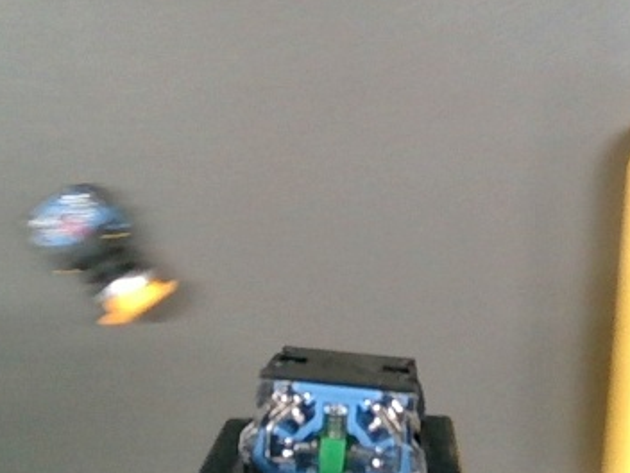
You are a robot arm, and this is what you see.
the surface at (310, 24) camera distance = 399 millimetres
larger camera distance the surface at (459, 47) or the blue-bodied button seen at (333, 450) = the surface at (459, 47)
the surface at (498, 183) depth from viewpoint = 413 millimetres
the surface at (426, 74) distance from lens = 403 millimetres
